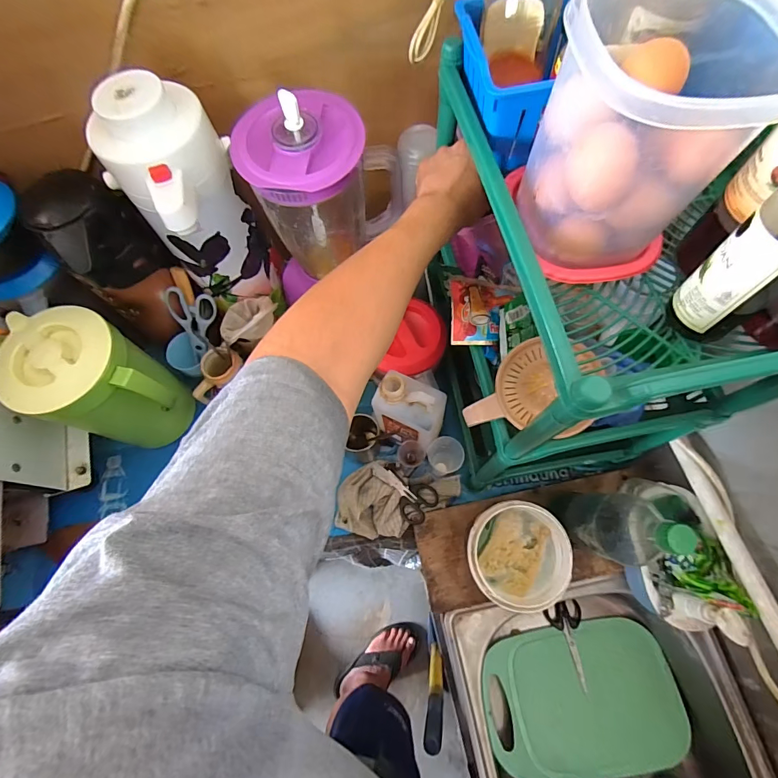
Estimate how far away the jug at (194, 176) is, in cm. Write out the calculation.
Edges: (108, 75), (280, 306)
Physical size ≈ 39.7 cm
Size in pixels = √((280 − 108)² + (306 − 75)²) = 288 px
Focal length ≈ 410 px
Depth = focal length × physical size / size in pixels = 410 × 39.7 / 288 = 56.5 cm
